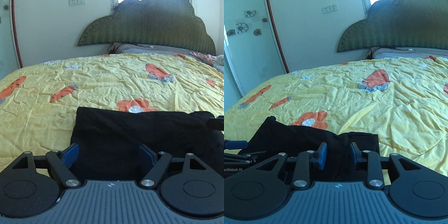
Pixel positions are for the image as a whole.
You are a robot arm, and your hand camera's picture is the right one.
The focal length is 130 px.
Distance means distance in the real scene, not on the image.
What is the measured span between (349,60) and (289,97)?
1.125m

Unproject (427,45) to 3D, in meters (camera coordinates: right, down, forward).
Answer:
(1.016, -0.754, 1.020)

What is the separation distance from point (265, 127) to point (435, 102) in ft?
1.387

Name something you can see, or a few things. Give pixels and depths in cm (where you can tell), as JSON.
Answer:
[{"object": "wardrobe door", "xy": [236, 52], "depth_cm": 84.3}, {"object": "pants", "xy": [288, 137]}]

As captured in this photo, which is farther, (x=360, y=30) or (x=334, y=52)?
(x=334, y=52)

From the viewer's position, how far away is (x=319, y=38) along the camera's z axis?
132.0 cm

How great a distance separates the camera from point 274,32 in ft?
4.266

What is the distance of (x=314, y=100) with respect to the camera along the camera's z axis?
395 mm

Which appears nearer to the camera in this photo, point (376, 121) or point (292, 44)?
point (376, 121)

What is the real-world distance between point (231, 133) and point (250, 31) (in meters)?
1.257

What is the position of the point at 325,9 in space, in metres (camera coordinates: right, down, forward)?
(-0.121, -1.151, 1.097)

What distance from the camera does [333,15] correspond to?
113.4 cm

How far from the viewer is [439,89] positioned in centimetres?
29.2

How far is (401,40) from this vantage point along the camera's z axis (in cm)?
109.3

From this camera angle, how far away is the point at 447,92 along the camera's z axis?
26.8 centimetres

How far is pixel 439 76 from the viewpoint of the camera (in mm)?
356

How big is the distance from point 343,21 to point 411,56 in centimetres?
83.9

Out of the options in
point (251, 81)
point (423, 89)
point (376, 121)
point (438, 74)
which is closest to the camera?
point (376, 121)
